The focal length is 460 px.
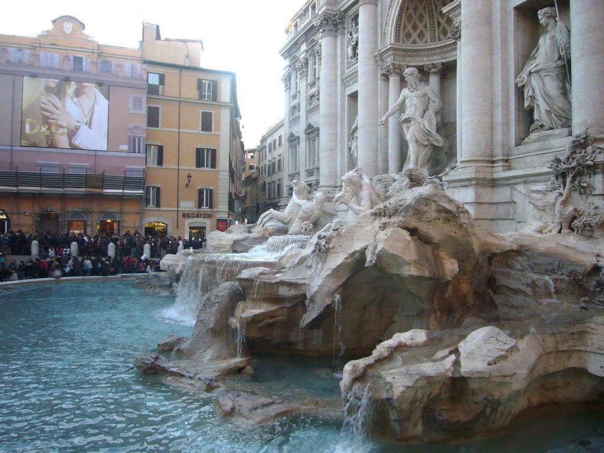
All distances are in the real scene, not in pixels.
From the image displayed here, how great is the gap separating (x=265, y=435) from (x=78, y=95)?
27.1 m

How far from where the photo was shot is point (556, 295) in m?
6.78

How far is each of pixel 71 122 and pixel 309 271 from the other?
24371mm

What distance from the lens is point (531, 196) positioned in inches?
400

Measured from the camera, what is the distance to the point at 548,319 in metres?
5.86

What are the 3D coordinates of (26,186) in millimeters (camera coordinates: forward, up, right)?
(25422, 2213, -15070)

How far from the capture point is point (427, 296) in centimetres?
634

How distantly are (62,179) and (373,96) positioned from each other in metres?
18.2

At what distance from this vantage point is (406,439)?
15.4ft

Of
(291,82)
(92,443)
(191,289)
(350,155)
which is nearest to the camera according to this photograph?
(92,443)

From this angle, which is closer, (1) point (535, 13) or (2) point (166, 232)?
(1) point (535, 13)

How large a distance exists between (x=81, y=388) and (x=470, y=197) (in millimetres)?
9184

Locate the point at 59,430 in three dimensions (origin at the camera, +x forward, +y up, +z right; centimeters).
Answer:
(520, -228, -271)

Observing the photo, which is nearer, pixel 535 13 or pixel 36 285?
pixel 535 13

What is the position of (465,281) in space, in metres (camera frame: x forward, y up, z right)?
(6.72, -0.80, 2.36)

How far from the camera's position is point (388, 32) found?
16.6 metres

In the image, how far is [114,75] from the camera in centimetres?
2791

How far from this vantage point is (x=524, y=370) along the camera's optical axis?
479cm

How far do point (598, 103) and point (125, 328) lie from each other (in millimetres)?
10675

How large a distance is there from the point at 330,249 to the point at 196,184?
947 inches

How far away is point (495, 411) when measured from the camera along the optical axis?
4766mm

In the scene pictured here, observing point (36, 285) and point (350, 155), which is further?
point (350, 155)

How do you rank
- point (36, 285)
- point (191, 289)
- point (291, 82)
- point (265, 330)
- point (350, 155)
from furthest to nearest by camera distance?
point (291, 82)
point (350, 155)
point (36, 285)
point (191, 289)
point (265, 330)
